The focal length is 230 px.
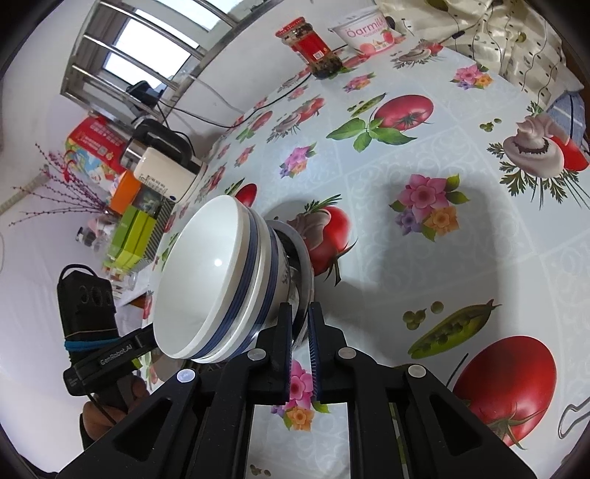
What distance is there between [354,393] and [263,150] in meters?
0.36

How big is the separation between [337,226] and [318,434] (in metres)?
0.16

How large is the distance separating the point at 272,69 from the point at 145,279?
72.4 centimetres

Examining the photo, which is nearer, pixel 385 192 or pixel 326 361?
pixel 326 361

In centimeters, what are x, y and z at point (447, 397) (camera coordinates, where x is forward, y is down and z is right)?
(4.8, 4.6, 4.8)

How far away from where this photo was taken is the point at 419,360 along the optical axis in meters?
0.10

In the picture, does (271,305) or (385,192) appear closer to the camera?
(271,305)

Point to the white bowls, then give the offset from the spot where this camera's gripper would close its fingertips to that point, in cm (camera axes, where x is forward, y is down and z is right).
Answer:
(214, 279), offset (4.7, -1.3, -6.7)

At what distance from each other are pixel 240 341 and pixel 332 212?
13.1cm

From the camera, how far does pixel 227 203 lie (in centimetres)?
14.3

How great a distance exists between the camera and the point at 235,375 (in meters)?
0.07

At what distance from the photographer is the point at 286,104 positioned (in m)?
0.40

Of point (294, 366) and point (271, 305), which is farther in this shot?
point (294, 366)

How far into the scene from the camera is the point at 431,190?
0.14m

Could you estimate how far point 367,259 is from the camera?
6.10 inches

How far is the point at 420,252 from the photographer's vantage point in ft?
0.42

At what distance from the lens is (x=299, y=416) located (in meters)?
0.13

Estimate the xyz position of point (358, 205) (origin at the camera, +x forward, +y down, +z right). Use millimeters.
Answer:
(179, -37, 52)
